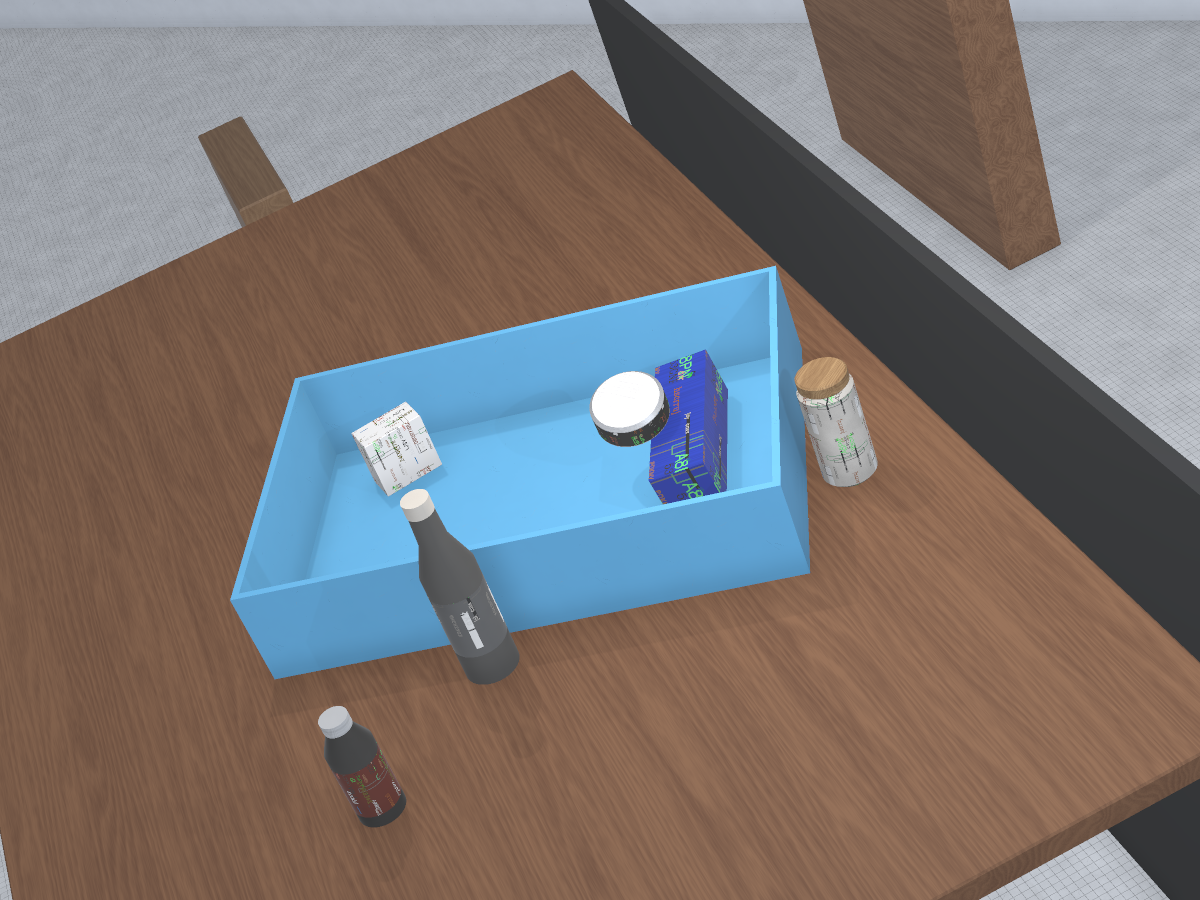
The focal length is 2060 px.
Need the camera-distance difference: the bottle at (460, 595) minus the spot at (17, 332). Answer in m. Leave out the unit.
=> -2.62
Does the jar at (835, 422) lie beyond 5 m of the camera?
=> No.
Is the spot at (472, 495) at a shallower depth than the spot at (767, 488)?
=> No.
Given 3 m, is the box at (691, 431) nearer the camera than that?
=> Yes.
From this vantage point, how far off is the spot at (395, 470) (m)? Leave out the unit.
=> 2.43
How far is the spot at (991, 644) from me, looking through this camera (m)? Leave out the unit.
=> 1.95
